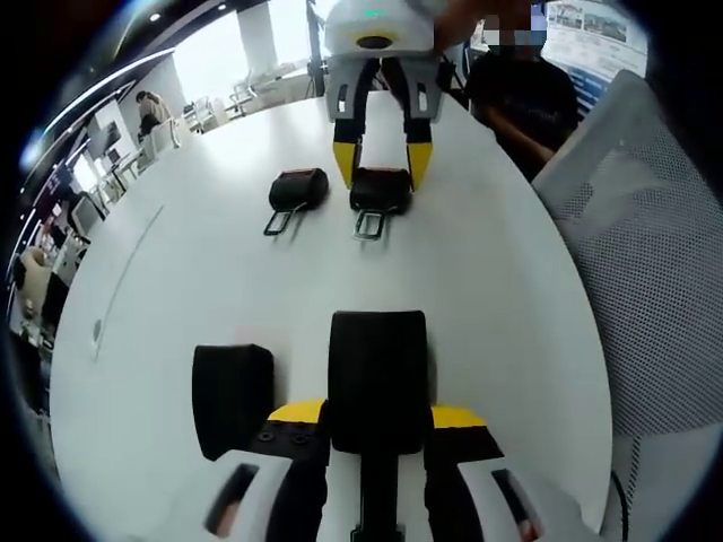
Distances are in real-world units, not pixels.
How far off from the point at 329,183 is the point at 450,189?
12.5cm

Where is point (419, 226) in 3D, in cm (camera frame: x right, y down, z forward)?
(3.8, -5.1, 19.0)

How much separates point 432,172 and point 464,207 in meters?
0.065

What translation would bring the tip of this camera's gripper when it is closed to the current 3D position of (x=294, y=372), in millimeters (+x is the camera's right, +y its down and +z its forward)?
(-52, -8, 18)

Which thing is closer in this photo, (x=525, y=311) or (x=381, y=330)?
(x=381, y=330)

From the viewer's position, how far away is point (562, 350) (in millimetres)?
126

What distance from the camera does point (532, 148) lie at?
56.5 centimetres

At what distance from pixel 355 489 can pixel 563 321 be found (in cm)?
18.0

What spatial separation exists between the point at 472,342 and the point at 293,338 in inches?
4.49

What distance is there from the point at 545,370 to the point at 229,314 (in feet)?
0.747

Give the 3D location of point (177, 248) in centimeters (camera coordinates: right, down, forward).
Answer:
(-22.6, -4.6, 20.4)

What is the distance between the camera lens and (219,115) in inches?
95.93

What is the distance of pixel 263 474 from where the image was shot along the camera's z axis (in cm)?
4.6

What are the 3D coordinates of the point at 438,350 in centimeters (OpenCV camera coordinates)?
(3.9, 3.7, 13.7)

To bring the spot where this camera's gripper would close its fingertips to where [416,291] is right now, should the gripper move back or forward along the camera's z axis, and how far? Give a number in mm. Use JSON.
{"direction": "forward", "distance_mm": 43}

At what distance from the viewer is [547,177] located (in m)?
0.202

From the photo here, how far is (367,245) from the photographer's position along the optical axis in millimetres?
182

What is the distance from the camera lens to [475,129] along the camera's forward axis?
312 millimetres

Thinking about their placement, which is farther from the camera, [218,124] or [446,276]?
[218,124]

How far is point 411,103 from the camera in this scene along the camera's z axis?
0.499 ft

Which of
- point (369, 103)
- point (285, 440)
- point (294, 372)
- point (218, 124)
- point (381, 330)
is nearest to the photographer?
point (285, 440)

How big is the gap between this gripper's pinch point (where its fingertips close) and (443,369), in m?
0.042

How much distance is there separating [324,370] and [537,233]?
0.214m

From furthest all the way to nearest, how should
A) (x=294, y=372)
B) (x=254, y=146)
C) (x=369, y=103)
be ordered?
(x=369, y=103)
(x=254, y=146)
(x=294, y=372)

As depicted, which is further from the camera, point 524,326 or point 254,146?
point 254,146

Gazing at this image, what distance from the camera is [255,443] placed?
6.2 cm

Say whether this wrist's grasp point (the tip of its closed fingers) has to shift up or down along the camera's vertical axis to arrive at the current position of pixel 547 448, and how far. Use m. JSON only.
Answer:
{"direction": "down", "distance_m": 0.042}
